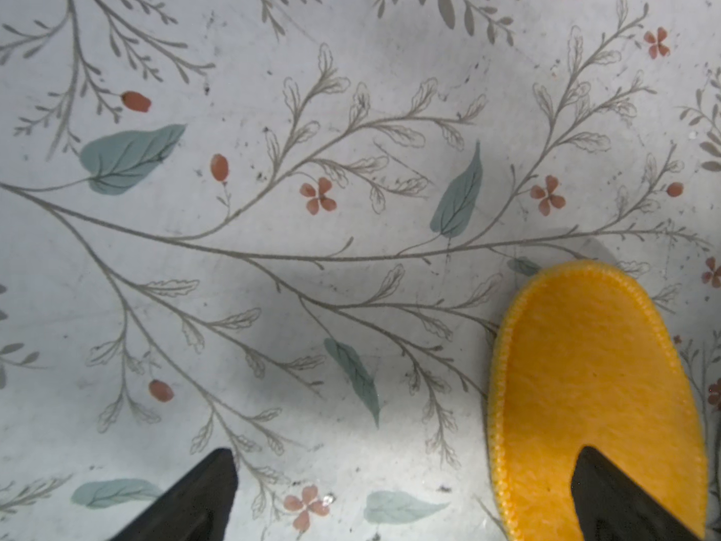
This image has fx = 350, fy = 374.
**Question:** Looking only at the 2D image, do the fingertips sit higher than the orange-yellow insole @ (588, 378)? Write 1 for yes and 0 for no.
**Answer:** 0

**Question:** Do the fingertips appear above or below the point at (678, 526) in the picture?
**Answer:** above

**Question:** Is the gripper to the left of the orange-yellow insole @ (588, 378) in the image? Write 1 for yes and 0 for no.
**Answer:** 1

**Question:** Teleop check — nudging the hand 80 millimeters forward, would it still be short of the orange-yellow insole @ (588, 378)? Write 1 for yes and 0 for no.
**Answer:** 0

